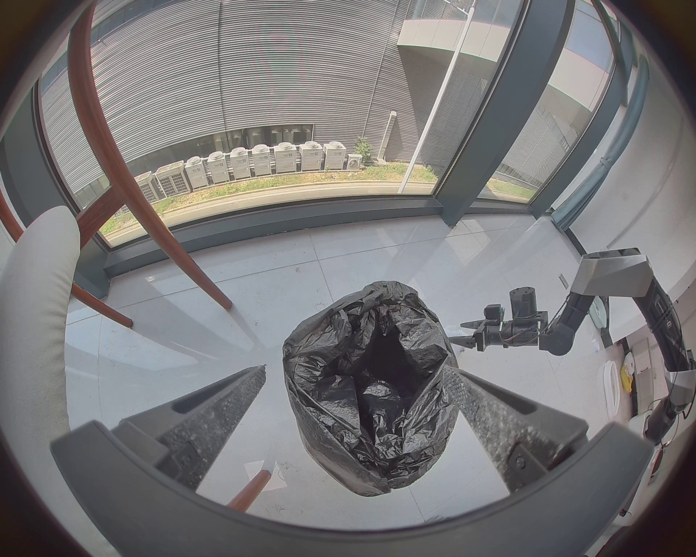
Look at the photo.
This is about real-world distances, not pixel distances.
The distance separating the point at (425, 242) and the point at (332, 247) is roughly 37.9cm.
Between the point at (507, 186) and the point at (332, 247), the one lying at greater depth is the point at (507, 186).
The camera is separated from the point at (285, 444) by 31.5cm.
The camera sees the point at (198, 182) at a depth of 43.0cm.
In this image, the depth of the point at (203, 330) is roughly 40.5cm.
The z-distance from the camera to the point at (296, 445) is 31.9cm.
